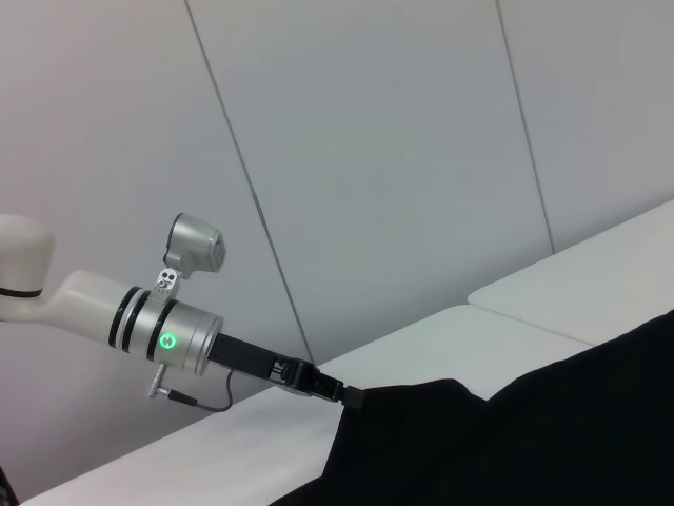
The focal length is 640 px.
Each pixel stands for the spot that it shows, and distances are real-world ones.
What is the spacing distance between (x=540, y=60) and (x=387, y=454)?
1.998 ft

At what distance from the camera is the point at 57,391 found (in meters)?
0.768

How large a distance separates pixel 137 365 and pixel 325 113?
39.3cm

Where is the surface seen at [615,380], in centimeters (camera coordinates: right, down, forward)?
(23.3, 10.7, 55.2)

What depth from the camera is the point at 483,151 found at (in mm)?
893

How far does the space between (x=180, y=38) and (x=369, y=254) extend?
0.358 metres

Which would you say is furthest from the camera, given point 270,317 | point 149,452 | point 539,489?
point 270,317

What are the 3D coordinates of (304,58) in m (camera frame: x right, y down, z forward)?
(-0.047, -0.242, 0.790)

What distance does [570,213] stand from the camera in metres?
0.958

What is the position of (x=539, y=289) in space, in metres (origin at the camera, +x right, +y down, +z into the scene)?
(0.251, 0.044, 0.817)

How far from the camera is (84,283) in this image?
54.0 centimetres

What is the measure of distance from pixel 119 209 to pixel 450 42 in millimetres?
471

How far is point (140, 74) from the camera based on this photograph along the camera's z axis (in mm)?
736

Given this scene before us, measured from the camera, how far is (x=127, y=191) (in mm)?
756

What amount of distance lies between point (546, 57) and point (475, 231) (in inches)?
10.15

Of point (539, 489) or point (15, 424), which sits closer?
point (539, 489)

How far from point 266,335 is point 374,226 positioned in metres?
0.206

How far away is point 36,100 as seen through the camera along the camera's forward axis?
70.8 cm

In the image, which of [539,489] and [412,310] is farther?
[412,310]

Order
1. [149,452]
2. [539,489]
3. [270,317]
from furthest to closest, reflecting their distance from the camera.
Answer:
[270,317] → [149,452] → [539,489]

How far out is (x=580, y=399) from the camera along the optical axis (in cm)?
53.6

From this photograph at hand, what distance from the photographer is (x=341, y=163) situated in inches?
32.76

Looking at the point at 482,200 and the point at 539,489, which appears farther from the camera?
the point at 482,200
